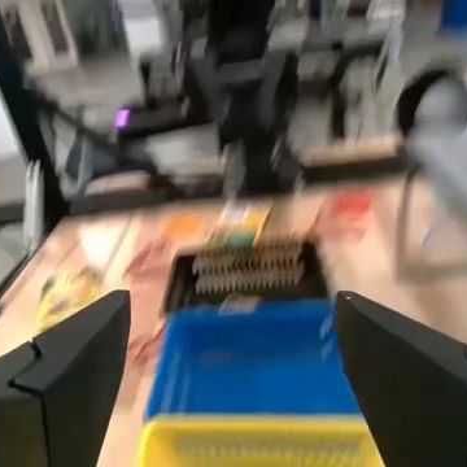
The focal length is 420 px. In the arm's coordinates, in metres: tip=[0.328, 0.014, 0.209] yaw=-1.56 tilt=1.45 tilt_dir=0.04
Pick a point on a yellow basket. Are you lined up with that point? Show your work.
Yellow basket: at (187, 441)
Where the gripper would land if lowered straight down: below the image
Offset right in the image: about -0.049 m
Offset up in the image: about 0.096 m
Image right, in the arm's axes = (cos(yaw), sin(yaw)) = (cos(-1.56), sin(-1.56)) = (0.011, -1.000)
Image up, in the arm's axes = (-sin(yaw), cos(yaw)) = (1.000, 0.011)
Move = offset right * image right + offset up * image up = -0.049 * (0.011, -1.000) + 0.096 * (1.000, 0.011) = (0.095, 0.050) m
Target = tip + move = (0.328, 0.014) + (0.095, 0.050) = (0.423, 0.064) m
Length of the move = sqrt(0.095^2 + 0.050^2) = 0.107 m
Lined up (within 0.02 m)? 0.107 >= 0.02, so no
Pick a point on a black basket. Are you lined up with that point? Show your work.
Black basket: at (309, 289)
Where the gripper would land if lowered straight down: below the image
Offset right in the image: about 0.074 m
Offset up in the image: about 0.283 m
Image right, in the arm's axes = (cos(yaw), sin(yaw)) = (cos(-1.56), sin(-1.56)) = (0.011, -1.000)
Image up, in the arm's axes = (-sin(yaw), cos(yaw)) = (1.000, 0.011)
Move = offset right * image right + offset up * image up = 0.074 * (0.011, -1.000) + 0.283 * (1.000, 0.011) = (0.284, -0.071) m
Target = tip + move = (0.328, 0.014) + (0.284, -0.071) = (0.612, -0.057) m
Length of the move = sqrt(0.284^2 + (-0.071)^2) = 0.293 m
Lined up (within 0.02 m)? 0.293 >= 0.02, so no
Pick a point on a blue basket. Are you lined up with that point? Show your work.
Blue basket: at (248, 363)
Where the gripper would land if lowered straight down: below the image
Offset right in the image: about -0.002 m
Offset up in the image: about 0.195 m
Image right, in the arm's axes = (cos(yaw), sin(yaw)) = (cos(-1.56), sin(-1.56)) = (0.011, -1.000)
Image up, in the arm's axes = (-sin(yaw), cos(yaw)) = (1.000, 0.011)
Move = offset right * image right + offset up * image up = -0.002 * (0.011, -1.000) + 0.195 * (1.000, 0.011) = (0.195, 0.004) m
Target = tip + move = (0.328, 0.014) + (0.195, 0.004) = (0.523, 0.018) m
Length of the move = sqrt(0.195^2 + 0.004^2) = 0.195 m
Lined up (within 0.02 m)? 0.195 >= 0.02, so no
